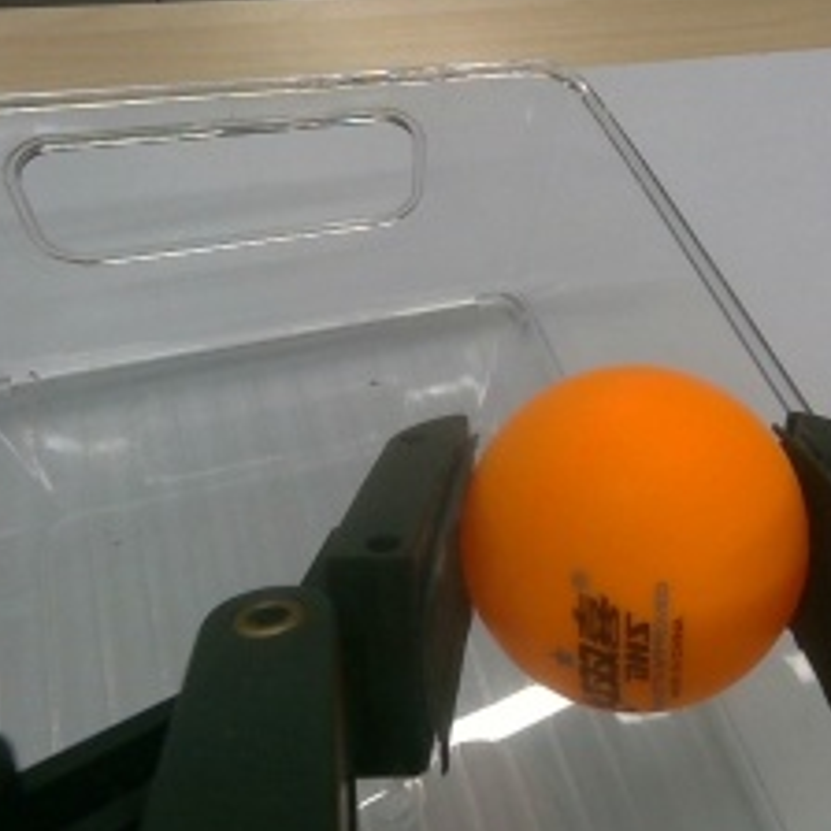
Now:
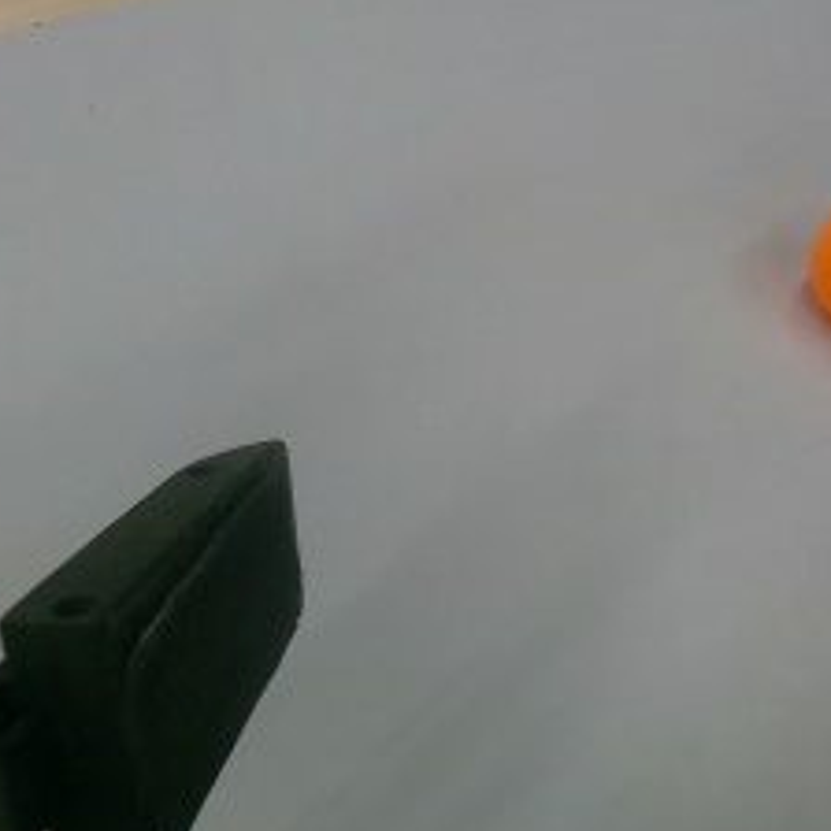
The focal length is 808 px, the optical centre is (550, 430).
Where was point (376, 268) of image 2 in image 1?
out of view
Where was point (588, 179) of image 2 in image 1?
out of view
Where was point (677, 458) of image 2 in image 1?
out of view
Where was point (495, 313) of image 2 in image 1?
out of view
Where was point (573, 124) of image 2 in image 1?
out of view
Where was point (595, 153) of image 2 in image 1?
out of view
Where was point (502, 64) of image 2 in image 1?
out of view
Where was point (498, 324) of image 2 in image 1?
out of view
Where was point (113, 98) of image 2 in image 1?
[823, 117]
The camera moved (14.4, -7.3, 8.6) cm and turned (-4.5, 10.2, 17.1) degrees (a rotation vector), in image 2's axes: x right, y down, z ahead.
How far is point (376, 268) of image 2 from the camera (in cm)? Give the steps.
Match in image 1: out of view, so can't triangulate
Depth by eye ≈ 22.7 cm
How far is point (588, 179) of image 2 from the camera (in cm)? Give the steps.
Match in image 1: out of view, so can't triangulate
Depth by eye ≈ 26.1 cm
